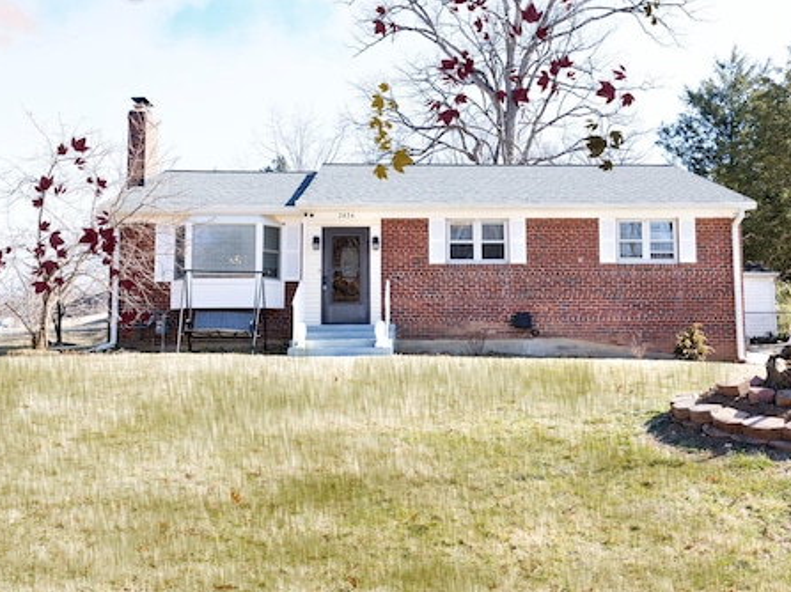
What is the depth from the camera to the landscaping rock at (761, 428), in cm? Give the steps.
Edges: (743, 428), (784, 428)
True span parallel to the image plane ~ 31.2 cm
Span in pixels = 784 - 743 = 41 px
Focal length ~ 720 px
Depth = focal length * true span / span in pixels = 720 * 31.2 / 41 = 547.9 cm
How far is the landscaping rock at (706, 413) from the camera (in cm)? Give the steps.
Edges: (690, 408), (722, 408)
True span parallel to the image plane ~ 27.2 cm
Span in pixels = 722 - 690 = 32 px
Depth = focal length * true span / span in pixels = 720 * 27.2 / 32 = 612.0 cm
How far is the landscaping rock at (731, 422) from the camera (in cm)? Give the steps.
Edges: (712, 415), (750, 415)
True span parallel to the image plane ~ 30.3 cm
Span in pixels = 750 - 712 = 38 px
Depth = focal length * true span / span in pixels = 720 * 30.3 / 38 = 574.1 cm
